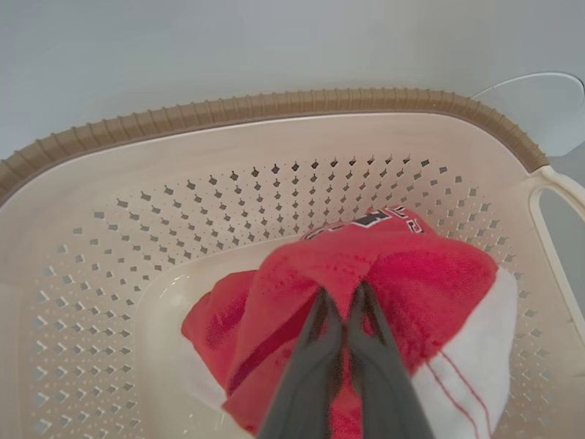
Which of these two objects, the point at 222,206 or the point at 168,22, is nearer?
the point at 168,22

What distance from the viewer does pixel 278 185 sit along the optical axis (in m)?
0.22

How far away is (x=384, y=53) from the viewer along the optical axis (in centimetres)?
17.1

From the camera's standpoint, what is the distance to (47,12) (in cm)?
14.0

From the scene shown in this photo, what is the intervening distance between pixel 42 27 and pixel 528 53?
0.733 ft

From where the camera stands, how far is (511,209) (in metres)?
0.17

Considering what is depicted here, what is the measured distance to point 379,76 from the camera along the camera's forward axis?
0.606 feet

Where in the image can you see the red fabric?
(400, 263)

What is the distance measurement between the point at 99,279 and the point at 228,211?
3.35 inches

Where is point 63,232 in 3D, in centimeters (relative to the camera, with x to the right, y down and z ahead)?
(-11.0, 0.7, 19.1)

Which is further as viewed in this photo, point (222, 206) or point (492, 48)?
point (222, 206)

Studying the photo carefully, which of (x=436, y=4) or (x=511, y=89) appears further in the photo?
(x=511, y=89)

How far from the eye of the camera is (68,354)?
0.711 feet

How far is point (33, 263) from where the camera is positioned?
18.9cm

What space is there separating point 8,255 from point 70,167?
0.163 ft

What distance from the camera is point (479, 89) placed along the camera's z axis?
0.20 meters

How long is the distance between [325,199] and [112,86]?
4.98 inches

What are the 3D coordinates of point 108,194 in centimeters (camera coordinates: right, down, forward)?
(-8.7, -1.2, 18.6)
